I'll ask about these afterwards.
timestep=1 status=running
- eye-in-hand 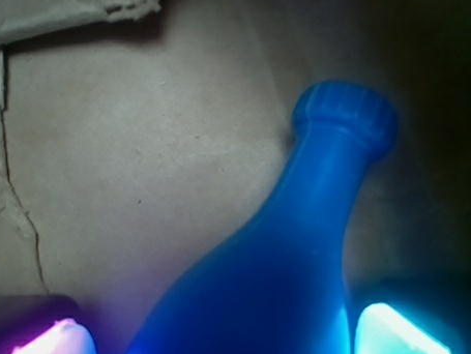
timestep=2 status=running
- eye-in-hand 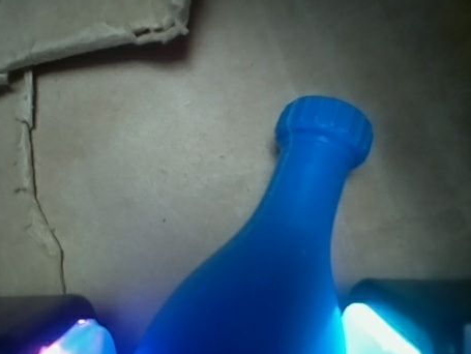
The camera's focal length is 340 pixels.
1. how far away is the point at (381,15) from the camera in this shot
73 mm.
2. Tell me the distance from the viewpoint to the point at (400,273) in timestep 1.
68 mm.
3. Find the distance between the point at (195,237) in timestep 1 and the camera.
69 mm.
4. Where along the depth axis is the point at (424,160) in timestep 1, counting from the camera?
71 mm.
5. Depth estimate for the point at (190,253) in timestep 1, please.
69 mm.
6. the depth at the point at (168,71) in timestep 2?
75 mm.
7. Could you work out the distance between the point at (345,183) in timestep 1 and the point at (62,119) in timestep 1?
60 mm.
